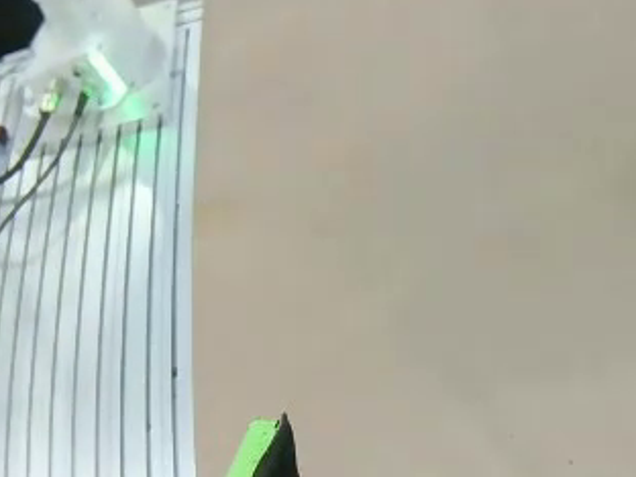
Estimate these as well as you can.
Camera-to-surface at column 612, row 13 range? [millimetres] 703 millimetres.
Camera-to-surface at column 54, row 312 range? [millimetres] 854 millimetres.
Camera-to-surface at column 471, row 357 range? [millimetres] 549 millimetres.
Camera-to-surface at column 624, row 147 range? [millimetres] 613 millimetres.
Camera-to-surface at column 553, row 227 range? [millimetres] 590 millimetres.
